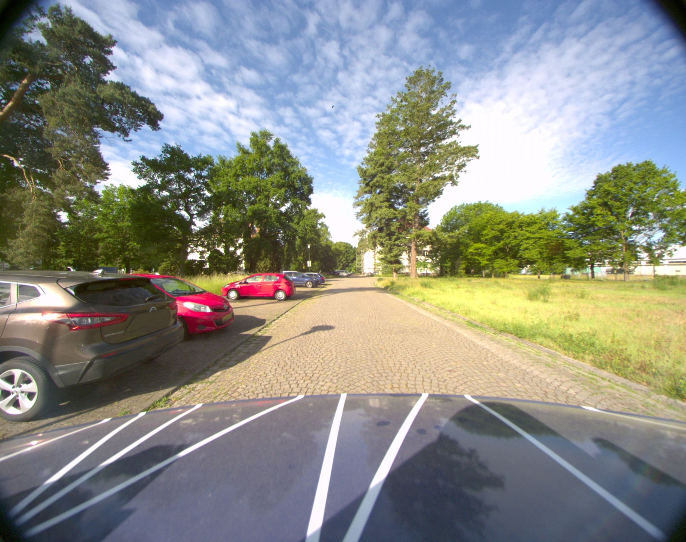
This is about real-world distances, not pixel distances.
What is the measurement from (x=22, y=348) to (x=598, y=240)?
39.5 meters

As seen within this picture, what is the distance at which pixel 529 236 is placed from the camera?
107ft

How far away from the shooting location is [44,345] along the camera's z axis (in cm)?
245

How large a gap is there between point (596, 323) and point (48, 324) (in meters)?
11.4

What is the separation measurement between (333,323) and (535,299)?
10.4 meters

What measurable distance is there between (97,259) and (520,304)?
5812 cm

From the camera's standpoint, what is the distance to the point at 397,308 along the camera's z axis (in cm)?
1069

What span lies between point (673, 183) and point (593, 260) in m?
7.79

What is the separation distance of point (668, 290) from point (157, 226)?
48.3 meters

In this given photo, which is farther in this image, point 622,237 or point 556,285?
point 622,237

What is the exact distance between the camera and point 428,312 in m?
10.1

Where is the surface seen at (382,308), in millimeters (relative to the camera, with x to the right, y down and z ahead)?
(1675, 1520, 10640)

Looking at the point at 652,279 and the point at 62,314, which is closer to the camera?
the point at 62,314

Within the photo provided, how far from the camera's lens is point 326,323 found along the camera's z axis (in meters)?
7.64

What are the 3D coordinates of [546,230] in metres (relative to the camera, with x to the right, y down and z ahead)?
(27.21, -5.85, 32.44)

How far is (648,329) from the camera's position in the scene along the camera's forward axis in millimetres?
6471

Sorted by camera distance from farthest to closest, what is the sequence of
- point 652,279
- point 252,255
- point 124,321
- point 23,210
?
point 252,255 → point 652,279 → point 23,210 → point 124,321

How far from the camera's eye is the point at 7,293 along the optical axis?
8.77ft

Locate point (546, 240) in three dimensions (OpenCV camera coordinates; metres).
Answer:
(26.06, -4.21, 31.02)

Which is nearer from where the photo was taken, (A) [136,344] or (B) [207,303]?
(A) [136,344]

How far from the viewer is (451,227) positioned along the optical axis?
5657 cm

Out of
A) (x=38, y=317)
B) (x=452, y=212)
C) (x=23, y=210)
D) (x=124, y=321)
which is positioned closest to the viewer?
(x=38, y=317)

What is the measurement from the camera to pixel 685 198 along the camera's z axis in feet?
65.3
